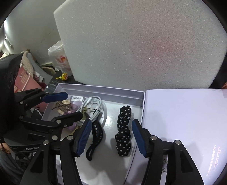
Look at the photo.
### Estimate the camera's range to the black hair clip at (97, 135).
Approximately 156 mm

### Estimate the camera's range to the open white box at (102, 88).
Approximately 172 mm

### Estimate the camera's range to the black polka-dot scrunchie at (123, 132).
Approximately 145 mm

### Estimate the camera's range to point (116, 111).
Approximately 192 mm

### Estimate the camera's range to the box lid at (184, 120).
Approximately 82 mm

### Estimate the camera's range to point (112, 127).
Approximately 177 mm

